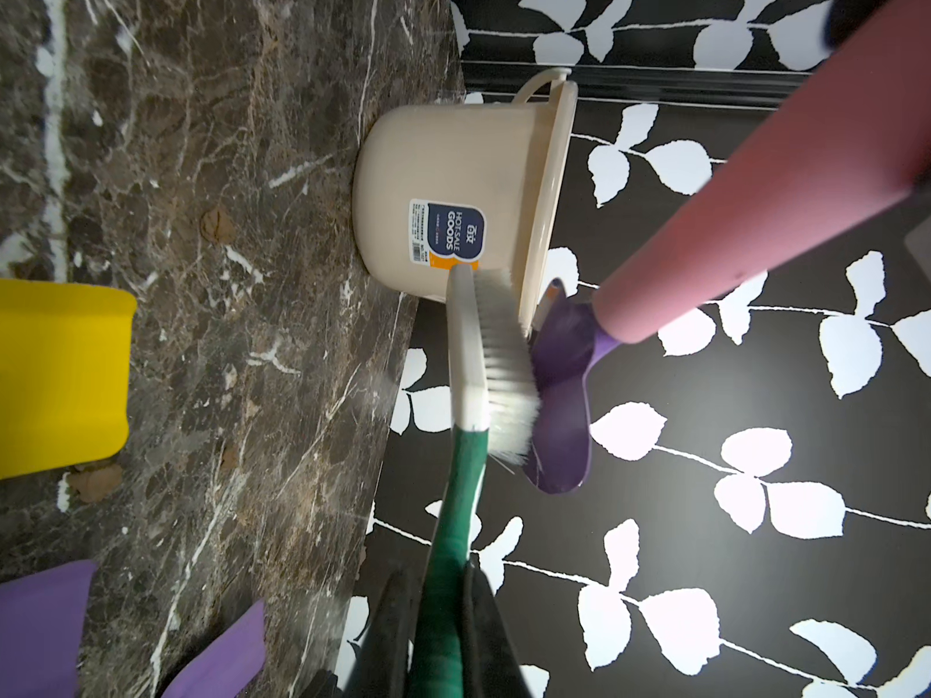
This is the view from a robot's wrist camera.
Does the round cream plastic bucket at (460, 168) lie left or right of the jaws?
Right
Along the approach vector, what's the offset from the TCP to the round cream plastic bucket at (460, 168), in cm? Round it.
Around 28 cm
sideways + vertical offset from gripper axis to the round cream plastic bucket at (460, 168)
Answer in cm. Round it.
Right 2 cm, then up 8 cm
